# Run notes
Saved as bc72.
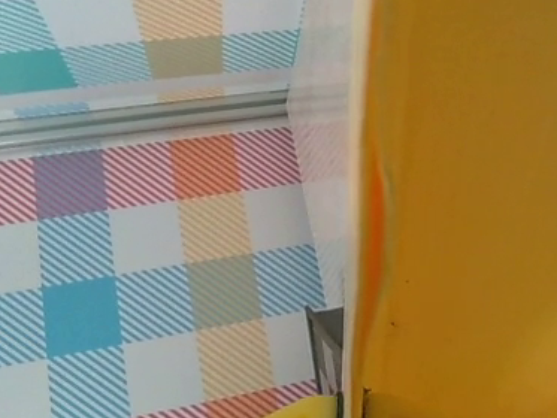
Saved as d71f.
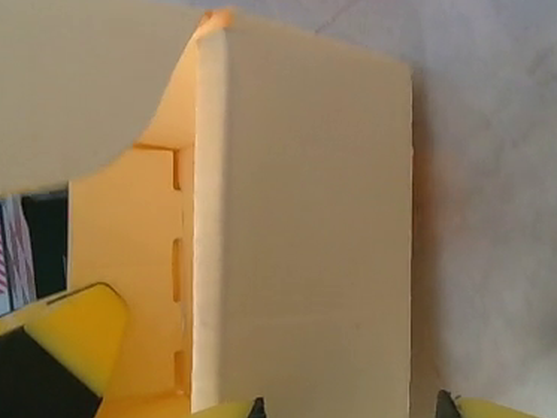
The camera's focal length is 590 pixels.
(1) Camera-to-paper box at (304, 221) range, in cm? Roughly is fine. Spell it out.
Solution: eleven centimetres
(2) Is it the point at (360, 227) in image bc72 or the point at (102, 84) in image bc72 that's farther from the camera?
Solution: the point at (102, 84) in image bc72
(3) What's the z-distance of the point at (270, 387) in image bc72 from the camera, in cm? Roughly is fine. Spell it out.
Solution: seventy-three centimetres
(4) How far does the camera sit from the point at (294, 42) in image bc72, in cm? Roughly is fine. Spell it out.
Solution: seventy-one centimetres
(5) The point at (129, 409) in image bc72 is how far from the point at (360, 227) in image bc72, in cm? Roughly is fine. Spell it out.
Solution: seventy-two centimetres
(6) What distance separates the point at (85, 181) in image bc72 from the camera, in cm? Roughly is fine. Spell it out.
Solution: eighty centimetres
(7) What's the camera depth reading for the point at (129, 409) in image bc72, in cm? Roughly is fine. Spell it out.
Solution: seventy-two centimetres
